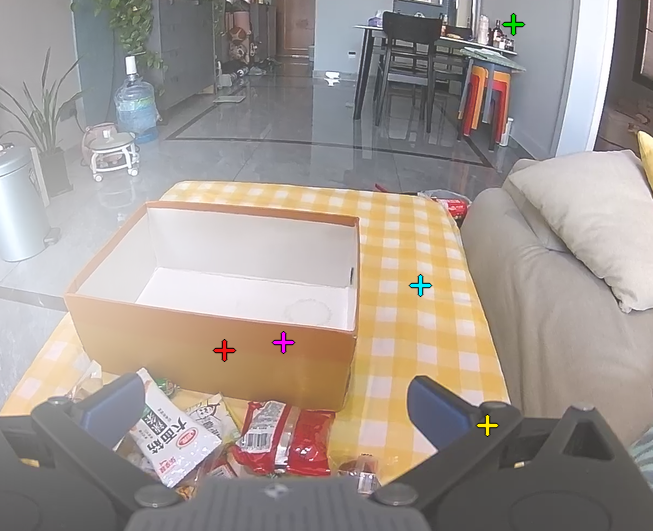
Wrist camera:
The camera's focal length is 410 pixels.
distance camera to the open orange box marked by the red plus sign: 354 mm
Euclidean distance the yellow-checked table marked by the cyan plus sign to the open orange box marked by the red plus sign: 323 mm
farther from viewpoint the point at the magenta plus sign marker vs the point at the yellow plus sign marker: The point at the magenta plus sign marker
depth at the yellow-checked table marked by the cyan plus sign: 578 mm
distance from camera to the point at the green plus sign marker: 2481 mm
